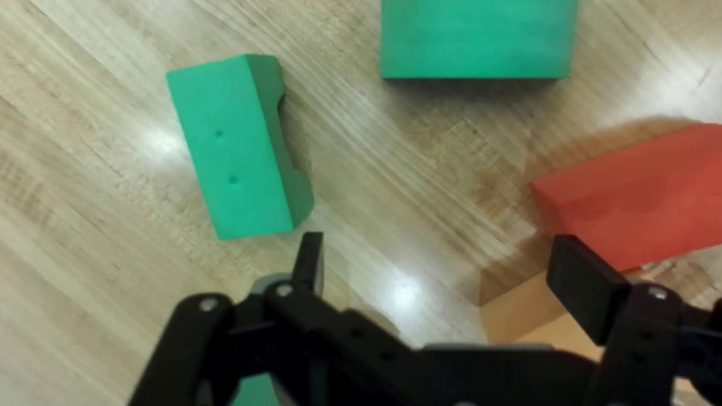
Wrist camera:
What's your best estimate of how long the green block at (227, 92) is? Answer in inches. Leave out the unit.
2.9
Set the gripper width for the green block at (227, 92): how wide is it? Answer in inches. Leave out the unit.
1.6
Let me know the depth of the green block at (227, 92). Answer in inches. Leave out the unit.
6.6
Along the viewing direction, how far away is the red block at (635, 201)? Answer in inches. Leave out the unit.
6.2
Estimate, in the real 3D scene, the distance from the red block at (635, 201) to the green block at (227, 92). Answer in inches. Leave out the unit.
6.5
